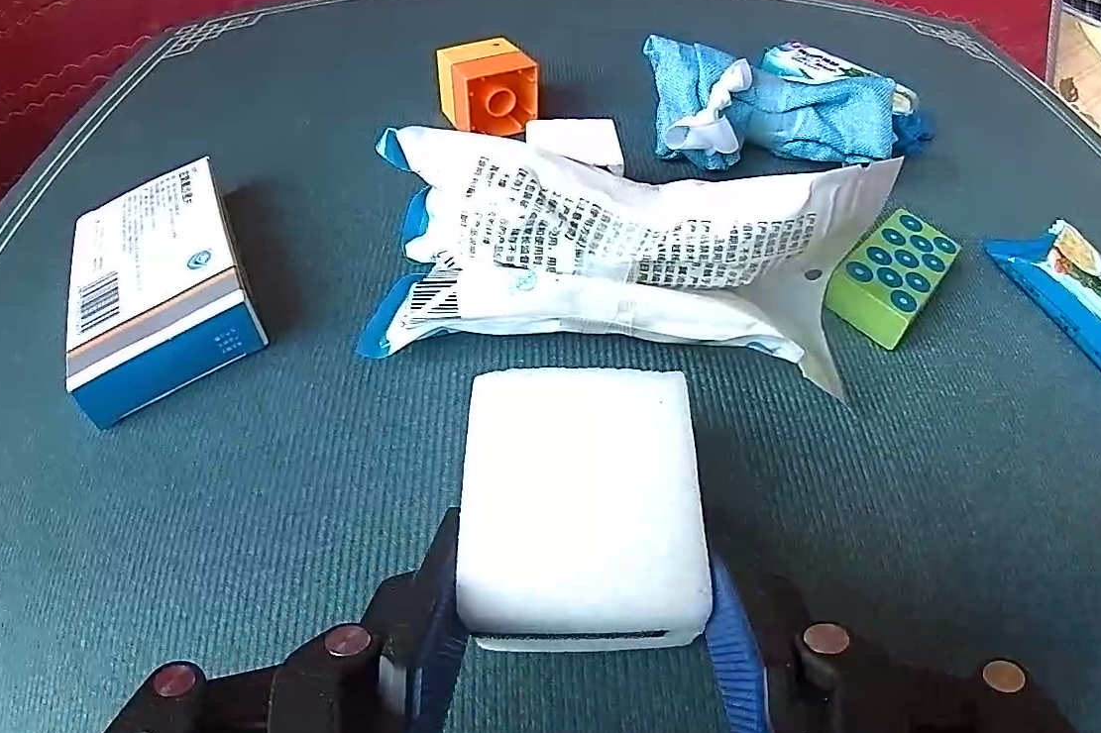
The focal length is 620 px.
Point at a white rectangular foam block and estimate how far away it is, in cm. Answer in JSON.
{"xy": [584, 496], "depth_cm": 10.6}
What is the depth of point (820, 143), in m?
0.227
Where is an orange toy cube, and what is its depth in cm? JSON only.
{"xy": [490, 85], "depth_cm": 22.7}
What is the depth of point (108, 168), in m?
0.234
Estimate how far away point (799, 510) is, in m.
0.143
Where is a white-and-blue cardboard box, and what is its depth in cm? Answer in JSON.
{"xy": [158, 288], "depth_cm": 15.1}
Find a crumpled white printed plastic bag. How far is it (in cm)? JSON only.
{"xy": [618, 254], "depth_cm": 14.4}
